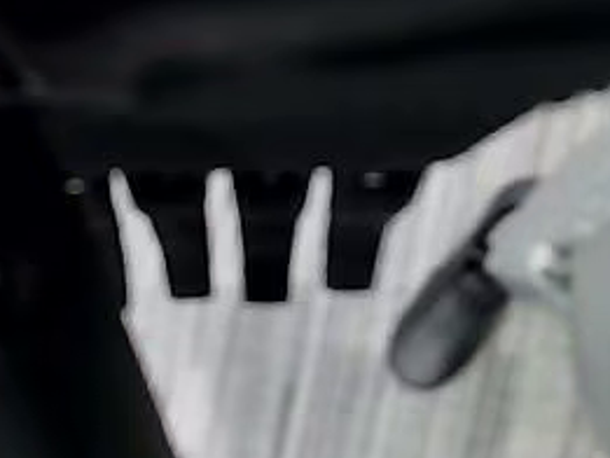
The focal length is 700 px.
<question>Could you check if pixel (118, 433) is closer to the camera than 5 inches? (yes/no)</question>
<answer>Yes.</answer>
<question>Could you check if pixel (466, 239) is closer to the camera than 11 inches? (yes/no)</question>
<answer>No.</answer>
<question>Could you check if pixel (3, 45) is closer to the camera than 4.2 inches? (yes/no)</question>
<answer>Yes.</answer>
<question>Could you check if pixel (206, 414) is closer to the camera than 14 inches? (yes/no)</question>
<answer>No.</answer>
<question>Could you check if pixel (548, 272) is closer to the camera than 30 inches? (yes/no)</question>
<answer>Yes.</answer>
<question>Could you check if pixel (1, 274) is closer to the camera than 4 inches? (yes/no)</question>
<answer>Yes.</answer>
